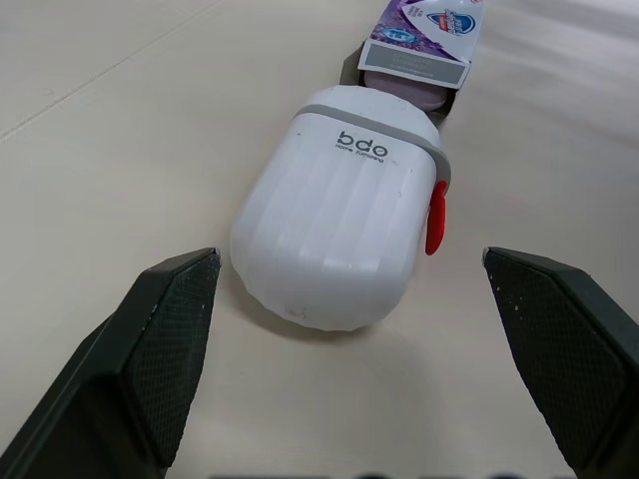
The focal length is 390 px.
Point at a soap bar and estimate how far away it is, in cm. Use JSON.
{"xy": [426, 97], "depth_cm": 22.3}
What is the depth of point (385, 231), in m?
0.128
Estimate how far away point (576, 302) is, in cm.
6.7
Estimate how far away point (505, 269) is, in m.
0.092
